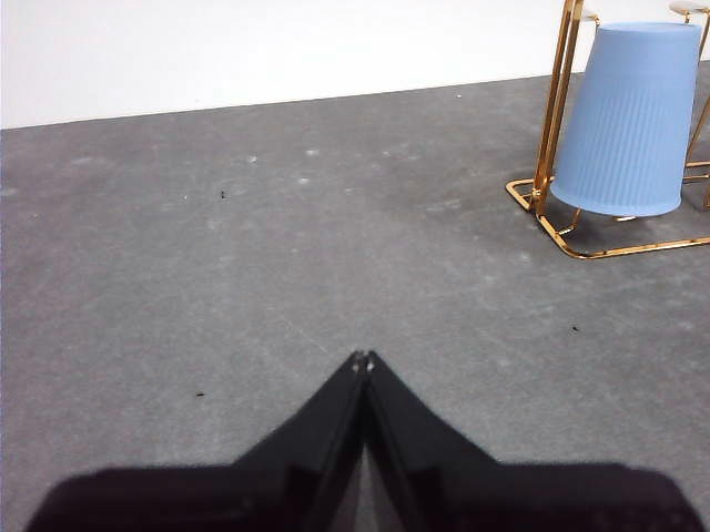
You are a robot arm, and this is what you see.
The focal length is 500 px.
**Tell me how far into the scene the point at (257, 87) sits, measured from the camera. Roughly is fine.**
70 cm

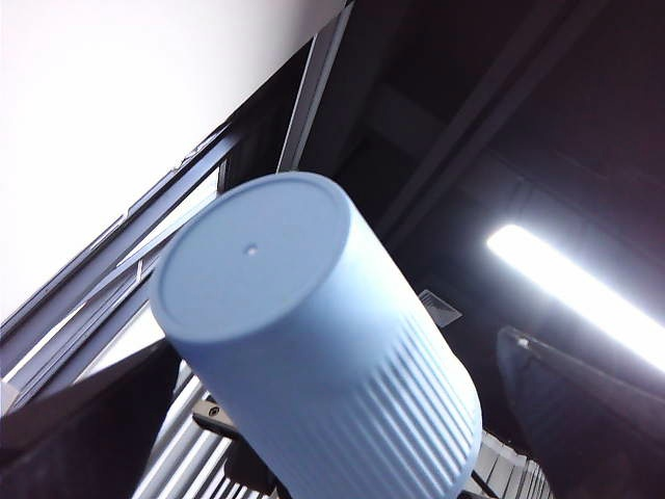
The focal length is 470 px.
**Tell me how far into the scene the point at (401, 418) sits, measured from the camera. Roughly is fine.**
11 cm

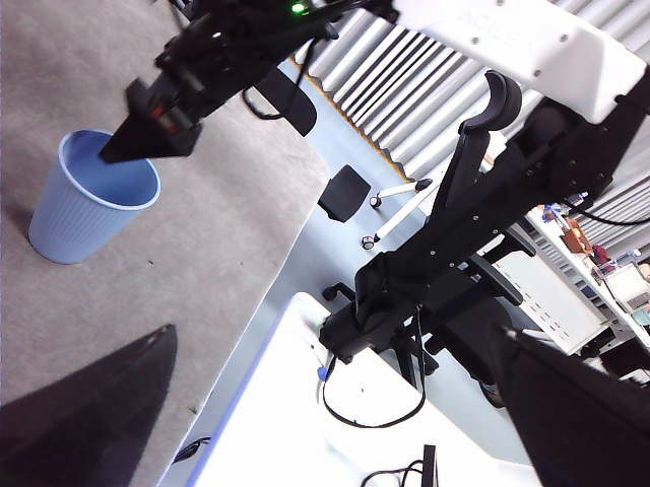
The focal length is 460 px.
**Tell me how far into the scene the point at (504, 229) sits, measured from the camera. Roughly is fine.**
49 cm

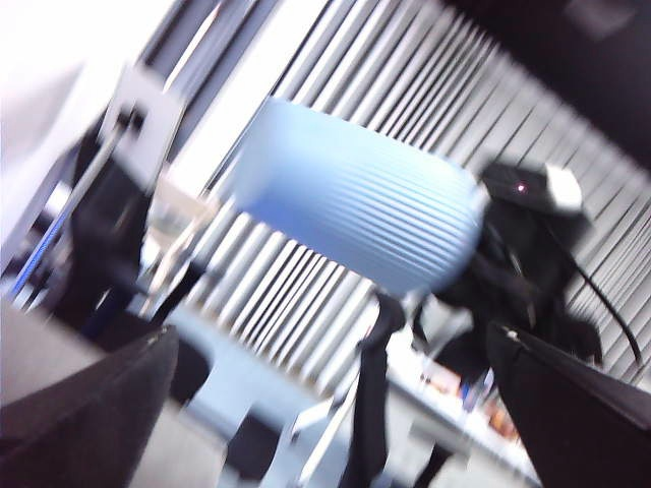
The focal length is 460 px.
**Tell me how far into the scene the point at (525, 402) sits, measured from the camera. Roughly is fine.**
11 cm

